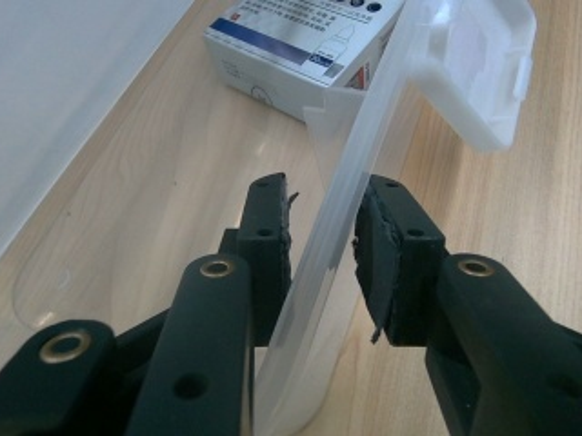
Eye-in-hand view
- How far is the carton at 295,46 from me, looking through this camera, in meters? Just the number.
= 0.20
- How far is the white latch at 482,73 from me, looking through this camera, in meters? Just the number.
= 0.13
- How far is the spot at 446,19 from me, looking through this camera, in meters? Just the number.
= 0.10
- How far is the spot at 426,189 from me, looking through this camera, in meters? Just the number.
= 0.19
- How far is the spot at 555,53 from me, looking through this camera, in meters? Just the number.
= 0.21
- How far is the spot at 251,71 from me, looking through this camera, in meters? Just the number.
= 0.21
